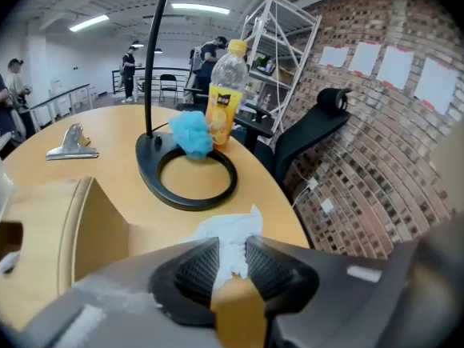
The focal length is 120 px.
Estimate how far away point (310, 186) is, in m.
0.997
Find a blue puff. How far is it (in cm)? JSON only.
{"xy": [191, 134], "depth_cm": 20.3}
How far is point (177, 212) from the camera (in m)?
0.147
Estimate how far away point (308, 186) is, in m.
1.026
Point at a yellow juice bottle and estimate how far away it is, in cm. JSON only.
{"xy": [225, 97], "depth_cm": 19.3}
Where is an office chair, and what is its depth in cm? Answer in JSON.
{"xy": [313, 129], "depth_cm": 61.3}
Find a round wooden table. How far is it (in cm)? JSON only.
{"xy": [130, 233], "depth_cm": 10.9}
